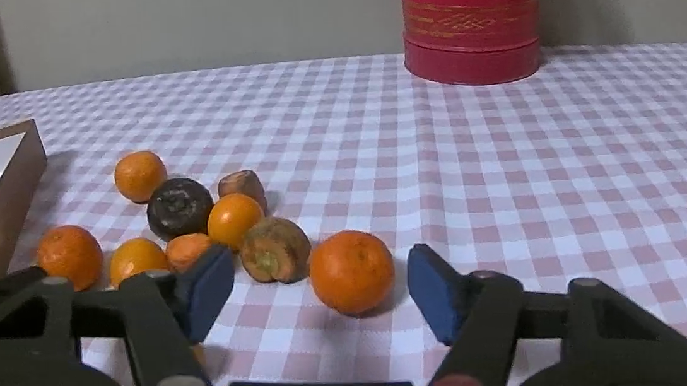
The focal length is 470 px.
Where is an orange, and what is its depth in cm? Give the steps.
Pixel: (351, 271)
Edge pixels: (308, 273), (395, 273)
Span in the image = 395 − 308 = 87 px
Real span ≈ 3.9 cm
Depth = focal length × real span ÷ span in the image = 470 × 3.9 ÷ 87 = 21.1 cm
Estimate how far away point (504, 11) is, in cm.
41.5
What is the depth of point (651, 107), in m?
0.350
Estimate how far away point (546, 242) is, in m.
0.231
